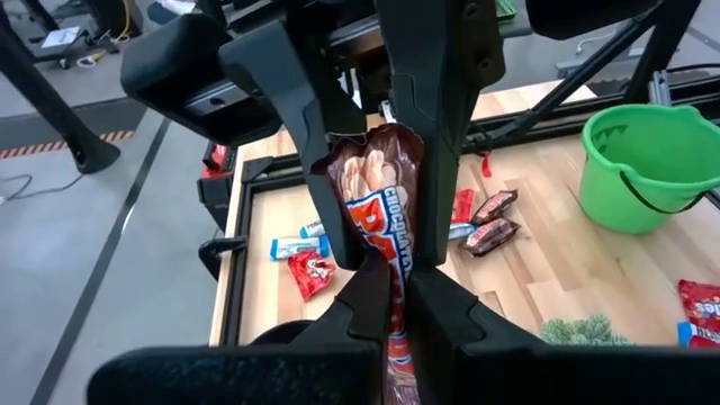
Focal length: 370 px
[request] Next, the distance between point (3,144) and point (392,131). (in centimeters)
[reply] 367.9 cm.
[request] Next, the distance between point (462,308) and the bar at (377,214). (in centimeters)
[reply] 3.5 cm.
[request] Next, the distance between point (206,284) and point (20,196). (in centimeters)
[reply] 159.1 cm.
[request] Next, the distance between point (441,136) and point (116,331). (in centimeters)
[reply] 182.9 cm.
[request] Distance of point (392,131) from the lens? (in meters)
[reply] 0.101 m.
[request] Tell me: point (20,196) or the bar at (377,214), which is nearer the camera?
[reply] The bar at (377,214).
